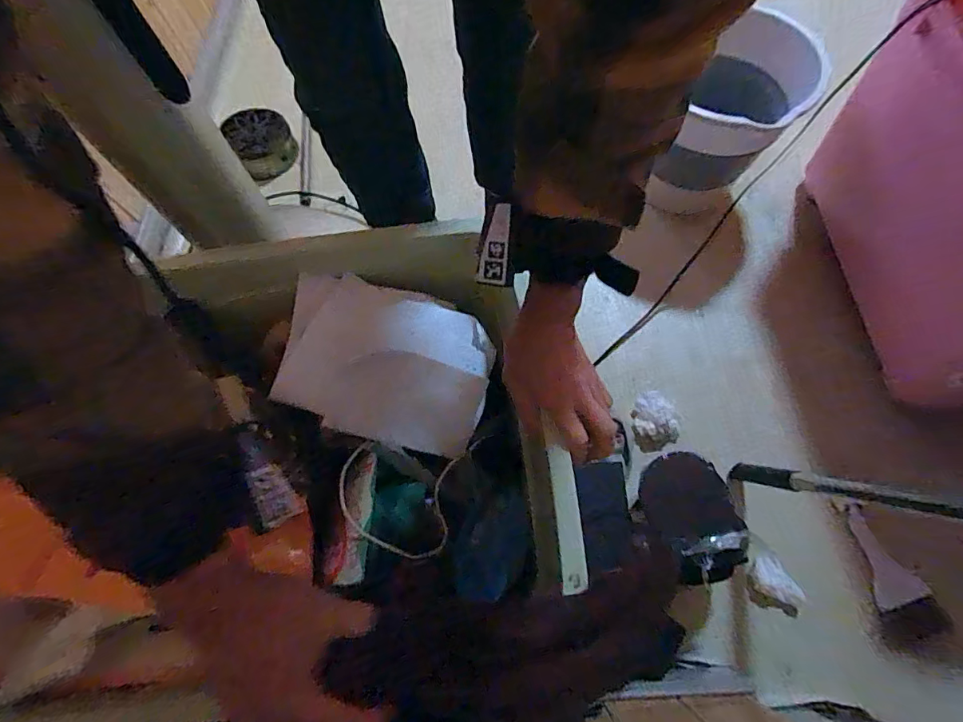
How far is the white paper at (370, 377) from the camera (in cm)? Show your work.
Opposite edges: (287, 338), (487, 390)
Actual size ≈ 22.5 cm
Apparent size = √((487 − 287)² + (390 − 338)²) = 207 px
Focal length ≈ 460 px
Depth = focal length × actual size / apparent size = 460 × 22.5 / 207 = 50.0 cm
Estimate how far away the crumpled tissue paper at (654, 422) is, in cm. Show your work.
Opposite edges: (653, 390), (653, 453)
Actual size ≈ 9.7 cm
Apparent size = 453 − 390 = 63 px
Depth = focal length × actual size / apparent size = 460 × 9.7 / 63 = 70.8 cm
